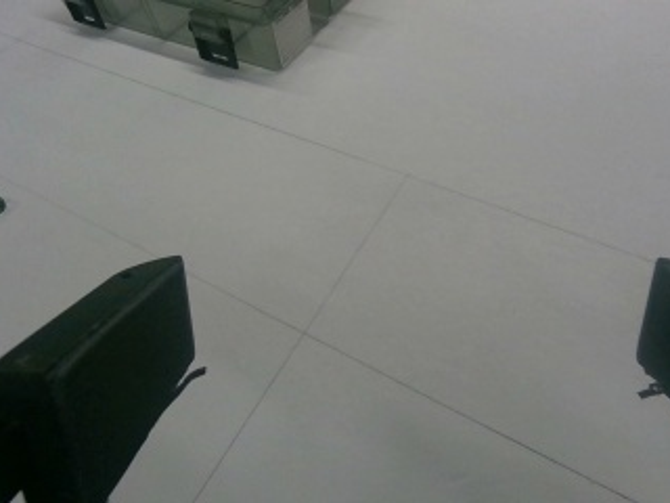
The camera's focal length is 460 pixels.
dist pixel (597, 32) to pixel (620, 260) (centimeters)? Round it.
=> ~17 centimeters
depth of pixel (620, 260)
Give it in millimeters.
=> Looks like 183 millimeters.
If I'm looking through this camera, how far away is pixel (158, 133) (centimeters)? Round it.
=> 26 centimeters from the camera.
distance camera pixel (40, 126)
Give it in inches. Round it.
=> Around 11 inches.
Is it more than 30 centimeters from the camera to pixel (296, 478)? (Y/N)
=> N
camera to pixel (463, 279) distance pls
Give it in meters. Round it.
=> It's 0.19 meters away.
